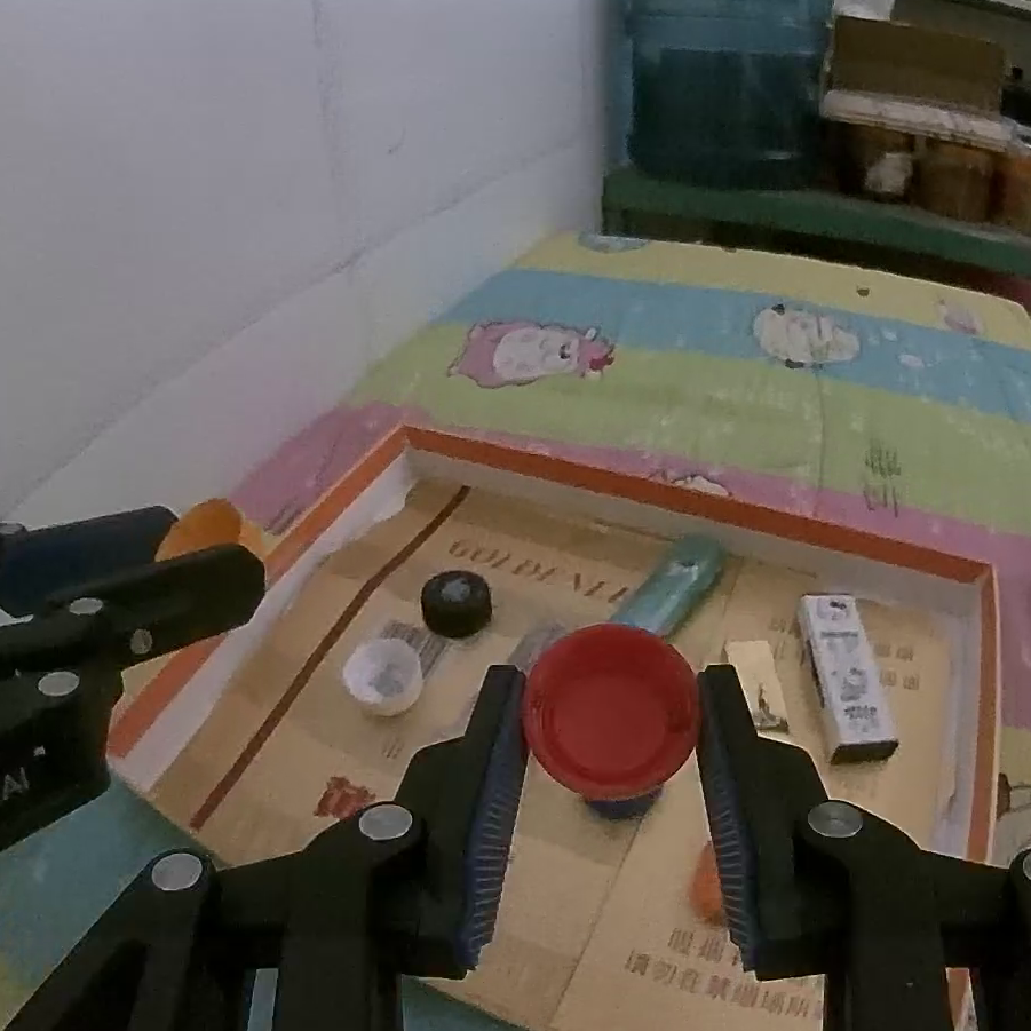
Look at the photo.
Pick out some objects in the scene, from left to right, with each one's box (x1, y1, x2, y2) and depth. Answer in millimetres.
1. white round cap: [342, 637, 423, 716], 259 mm
2. black round cap: [421, 570, 493, 640], 280 mm
3. small white box: [799, 594, 898, 763], 240 mm
4. brown cardboard box: [828, 16, 1006, 117], 764 mm

